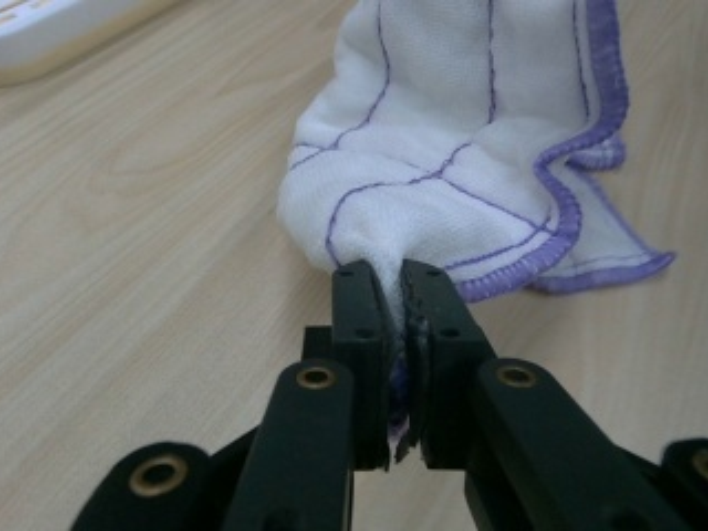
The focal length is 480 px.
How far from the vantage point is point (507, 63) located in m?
0.136

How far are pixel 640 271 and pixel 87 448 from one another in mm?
220

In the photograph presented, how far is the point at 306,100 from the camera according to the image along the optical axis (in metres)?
0.251

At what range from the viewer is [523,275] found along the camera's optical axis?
10.8 cm

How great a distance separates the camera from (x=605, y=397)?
0.569ft

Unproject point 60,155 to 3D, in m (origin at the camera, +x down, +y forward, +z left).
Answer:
(-0.049, 0.211, 0.132)

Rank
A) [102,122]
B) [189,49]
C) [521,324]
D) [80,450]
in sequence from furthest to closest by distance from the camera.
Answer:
[189,49] > [102,122] > [521,324] > [80,450]

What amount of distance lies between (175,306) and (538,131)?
13.6 centimetres

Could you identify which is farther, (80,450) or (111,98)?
(111,98)

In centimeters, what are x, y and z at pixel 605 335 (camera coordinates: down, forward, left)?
(2.7, 18.9, -9.8)

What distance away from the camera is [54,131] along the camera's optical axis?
0.722 feet

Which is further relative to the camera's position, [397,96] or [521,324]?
[521,324]

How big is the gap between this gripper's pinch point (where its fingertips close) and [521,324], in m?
0.095

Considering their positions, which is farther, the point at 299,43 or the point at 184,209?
the point at 299,43

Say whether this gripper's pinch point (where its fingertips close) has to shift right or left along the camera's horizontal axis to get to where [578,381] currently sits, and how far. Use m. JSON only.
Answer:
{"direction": "right", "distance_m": 0.073}

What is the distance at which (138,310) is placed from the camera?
173 millimetres

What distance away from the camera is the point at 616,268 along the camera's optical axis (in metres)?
0.205

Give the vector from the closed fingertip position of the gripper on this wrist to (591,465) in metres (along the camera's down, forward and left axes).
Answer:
(0.013, -0.066, -0.014)

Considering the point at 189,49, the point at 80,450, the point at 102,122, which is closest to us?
the point at 80,450

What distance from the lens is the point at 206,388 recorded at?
15.9cm

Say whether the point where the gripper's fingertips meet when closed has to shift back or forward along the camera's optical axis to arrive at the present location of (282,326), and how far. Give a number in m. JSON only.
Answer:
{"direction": "forward", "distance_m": 0.063}

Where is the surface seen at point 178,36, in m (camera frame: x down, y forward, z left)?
(-0.133, 0.273, 0.102)

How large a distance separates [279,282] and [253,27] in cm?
18.3

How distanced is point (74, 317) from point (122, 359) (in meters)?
0.026

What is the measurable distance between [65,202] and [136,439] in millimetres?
108

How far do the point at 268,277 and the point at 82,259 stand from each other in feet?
0.236

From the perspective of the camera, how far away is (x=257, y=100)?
0.247 m
